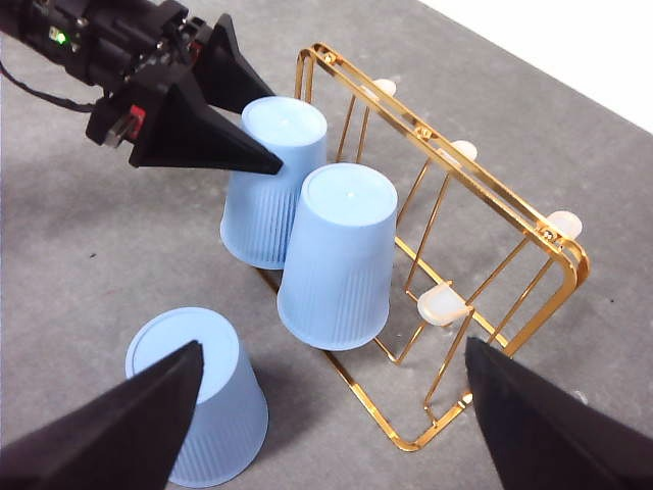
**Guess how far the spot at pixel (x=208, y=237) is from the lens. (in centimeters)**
42 centimeters

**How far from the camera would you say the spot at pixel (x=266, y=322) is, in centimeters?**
37 centimeters

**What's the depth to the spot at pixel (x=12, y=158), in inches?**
18 inches

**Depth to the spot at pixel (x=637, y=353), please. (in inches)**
15 inches

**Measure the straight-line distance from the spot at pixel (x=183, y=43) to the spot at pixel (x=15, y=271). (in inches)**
10 inches

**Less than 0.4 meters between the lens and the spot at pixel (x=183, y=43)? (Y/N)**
Y

